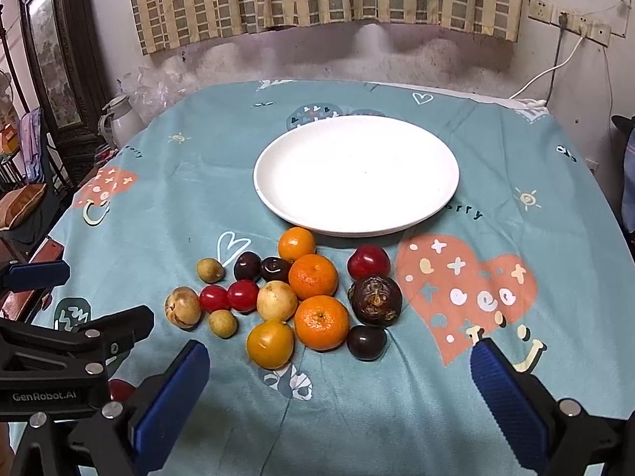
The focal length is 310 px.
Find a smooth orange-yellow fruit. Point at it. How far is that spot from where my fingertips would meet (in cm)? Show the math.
Where the fingertips would meet: pixel (344, 340), depth ≈ 12.9 cm
Smooth orange-yellow fruit: pixel (269, 343), depth ≈ 23.5 cm
Forward = object depth - fingertip depth = 23.5 - 12.9 = 10.6 cm
Right of the fingertips ≈ -5.9 cm
Down from the fingertips ≈ 3.4 cm
Distance = √(forward² + right² + down²) = √(10.6² + (-5.9)² + 3.4²) = 12.6 cm
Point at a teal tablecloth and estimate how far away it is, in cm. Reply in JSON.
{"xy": [194, 206], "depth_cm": 38.9}
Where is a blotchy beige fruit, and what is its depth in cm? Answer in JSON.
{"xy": [183, 307], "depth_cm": 26.2}
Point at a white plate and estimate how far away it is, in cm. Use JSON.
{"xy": [355, 175], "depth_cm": 40.4}
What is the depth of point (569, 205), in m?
0.339
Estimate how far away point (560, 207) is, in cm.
33.9
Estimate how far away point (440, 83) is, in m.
0.989
